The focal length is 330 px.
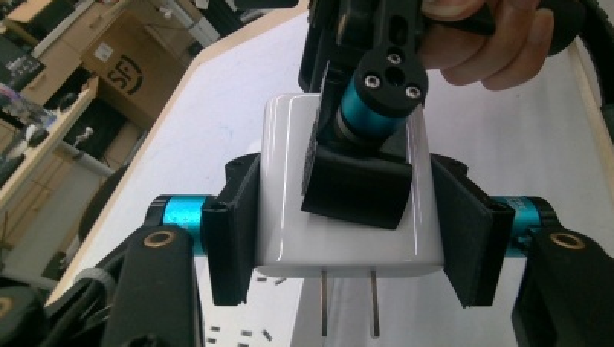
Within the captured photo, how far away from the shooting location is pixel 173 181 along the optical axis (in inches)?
15.51

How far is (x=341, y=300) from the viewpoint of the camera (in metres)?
0.191

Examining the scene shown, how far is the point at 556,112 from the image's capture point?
0.183 metres

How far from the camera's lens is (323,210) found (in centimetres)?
7.7

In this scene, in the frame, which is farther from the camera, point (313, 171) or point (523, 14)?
point (523, 14)

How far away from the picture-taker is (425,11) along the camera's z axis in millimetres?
106

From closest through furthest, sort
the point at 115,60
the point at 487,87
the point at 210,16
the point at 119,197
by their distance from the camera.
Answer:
the point at 487,87 < the point at 119,197 < the point at 210,16 < the point at 115,60

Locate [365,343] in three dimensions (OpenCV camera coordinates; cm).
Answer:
(3.1, 8.8, 17.0)

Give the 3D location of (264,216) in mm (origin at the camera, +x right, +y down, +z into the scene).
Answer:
(-11, 11, 86)

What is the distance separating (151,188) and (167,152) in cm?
6.3

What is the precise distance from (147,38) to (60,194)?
1308 mm

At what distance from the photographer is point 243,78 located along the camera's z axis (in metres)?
0.451

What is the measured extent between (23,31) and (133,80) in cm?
76.4

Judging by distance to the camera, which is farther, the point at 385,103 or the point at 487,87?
the point at 487,87

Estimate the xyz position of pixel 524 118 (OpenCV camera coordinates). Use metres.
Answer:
(0.128, -0.032, 0.191)

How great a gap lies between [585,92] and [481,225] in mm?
173

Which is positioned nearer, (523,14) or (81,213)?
(523,14)

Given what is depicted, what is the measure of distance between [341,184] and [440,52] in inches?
3.33

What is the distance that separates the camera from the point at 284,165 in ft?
0.295

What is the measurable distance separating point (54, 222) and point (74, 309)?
6.329 feet

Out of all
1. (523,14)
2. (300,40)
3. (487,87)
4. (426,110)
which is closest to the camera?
(523,14)

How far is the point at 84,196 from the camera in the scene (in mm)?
1694

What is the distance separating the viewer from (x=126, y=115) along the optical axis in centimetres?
245.7
